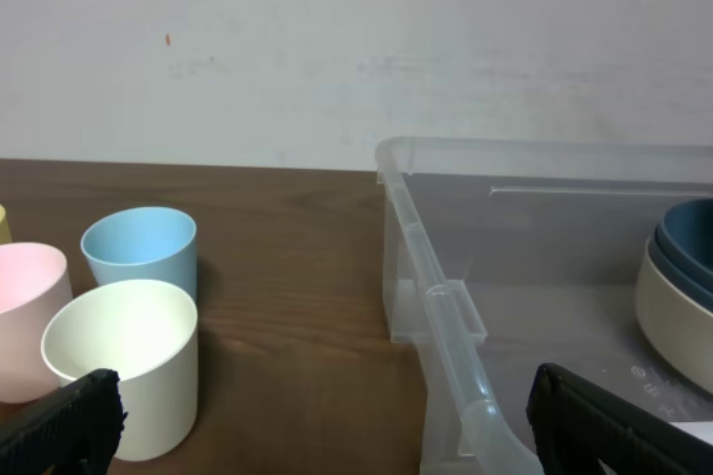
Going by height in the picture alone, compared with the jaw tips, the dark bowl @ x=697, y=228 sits higher.
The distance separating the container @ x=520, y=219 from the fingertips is 31.0 centimetres.
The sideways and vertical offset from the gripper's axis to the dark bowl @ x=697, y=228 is 28.5 centimetres right and 6.1 centimetres down.
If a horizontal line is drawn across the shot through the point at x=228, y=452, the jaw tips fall above it.
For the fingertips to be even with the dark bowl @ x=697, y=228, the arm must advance 21.8 centimetres.
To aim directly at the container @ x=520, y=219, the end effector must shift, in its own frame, down.
